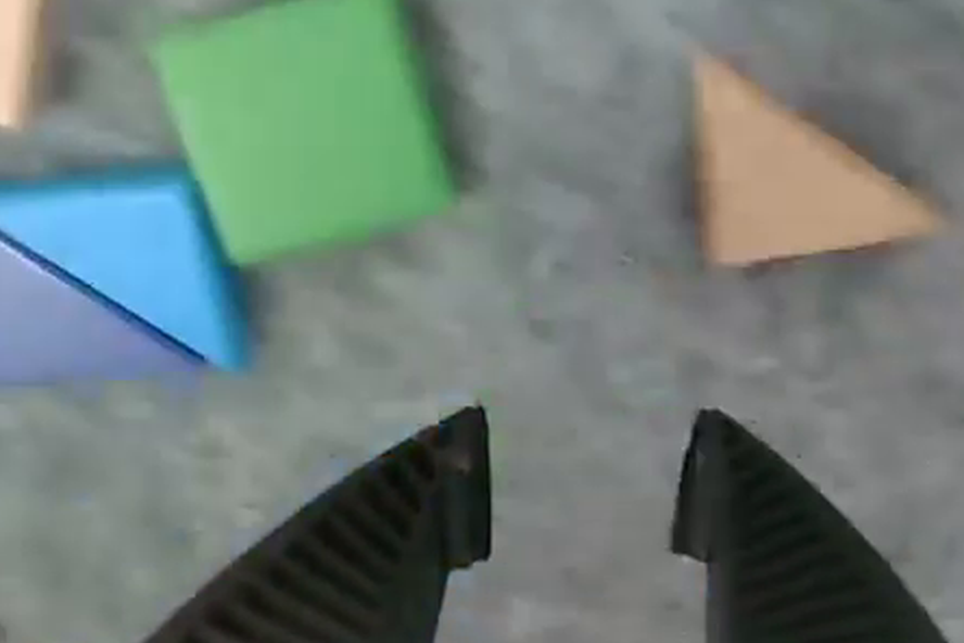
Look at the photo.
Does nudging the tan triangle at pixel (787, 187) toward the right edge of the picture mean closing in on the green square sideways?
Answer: no
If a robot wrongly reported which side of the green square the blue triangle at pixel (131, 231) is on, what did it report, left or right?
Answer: right
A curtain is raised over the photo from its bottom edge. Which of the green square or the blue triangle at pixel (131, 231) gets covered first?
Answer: the blue triangle
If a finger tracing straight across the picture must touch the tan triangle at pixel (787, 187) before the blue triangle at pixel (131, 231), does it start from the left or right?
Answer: right
